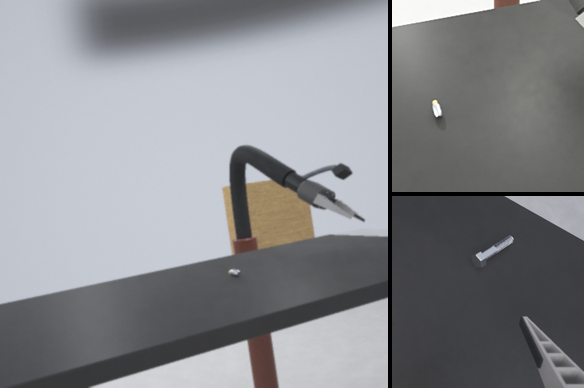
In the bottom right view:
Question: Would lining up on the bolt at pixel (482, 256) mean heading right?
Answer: Yep.

